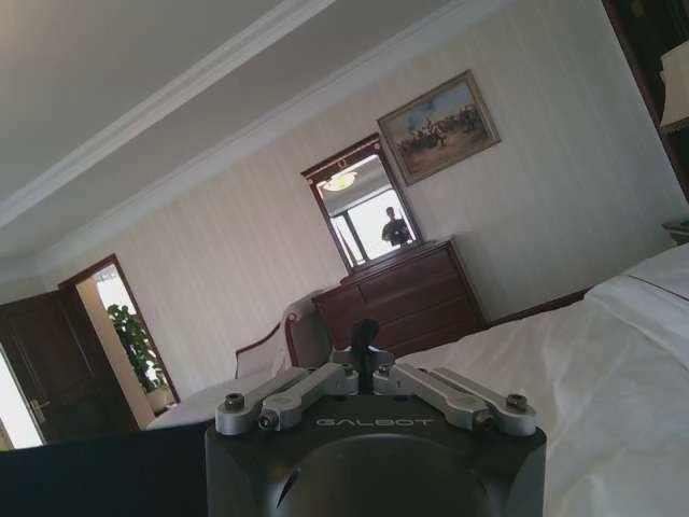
depth at the spot at column 46, row 100: 2.50 m
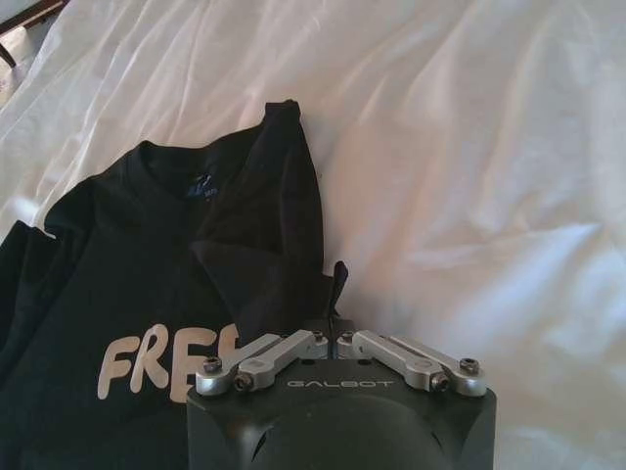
depth at the shirt at column 177, row 255: 0.34 m
